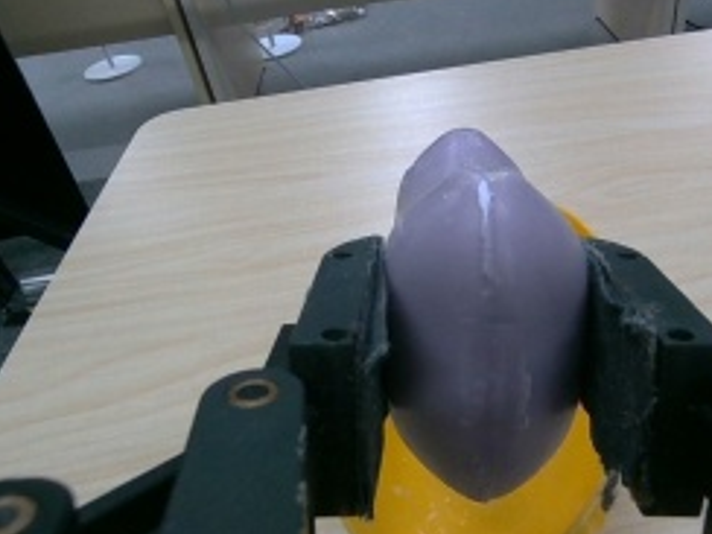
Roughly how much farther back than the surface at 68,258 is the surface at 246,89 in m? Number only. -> 1.85
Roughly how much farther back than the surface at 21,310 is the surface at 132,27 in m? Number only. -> 0.48
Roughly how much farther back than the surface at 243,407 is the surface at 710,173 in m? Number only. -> 0.21
